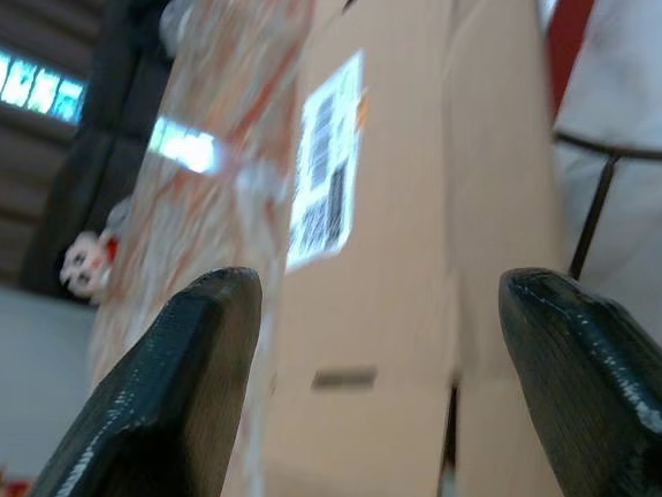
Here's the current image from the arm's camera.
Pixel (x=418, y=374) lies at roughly 5 in from the camera.
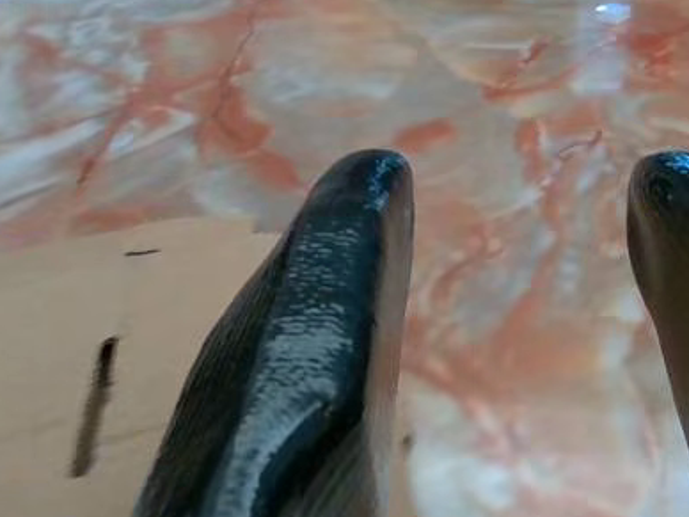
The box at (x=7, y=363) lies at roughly 7 in from the camera.
